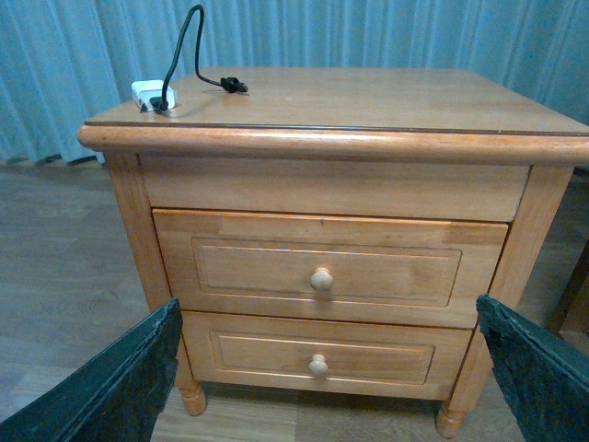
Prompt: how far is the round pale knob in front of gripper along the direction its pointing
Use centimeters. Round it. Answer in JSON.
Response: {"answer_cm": 24}

